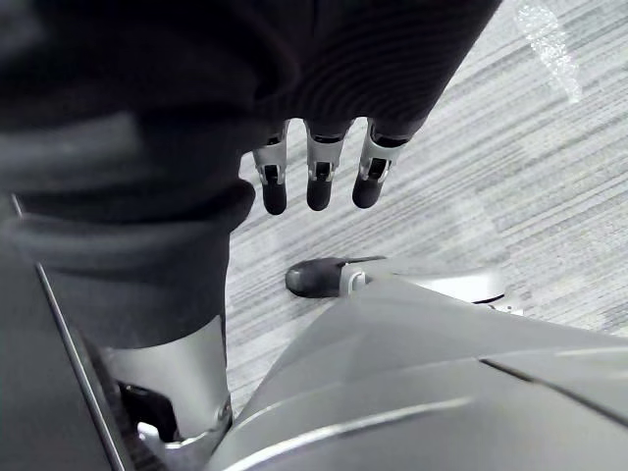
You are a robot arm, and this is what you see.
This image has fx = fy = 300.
Depth-wise, of pixel 248,298 and pixel 346,434, the nearer is pixel 346,434.
Looking through the camera, pixel 416,143 is about 48.5 centimeters away.
Comparing how far pixel 202,330 and pixel 238,375 are from the camera, the farther is pixel 238,375.
The range from the camera to pixel 437,146 is 47.7 centimeters.
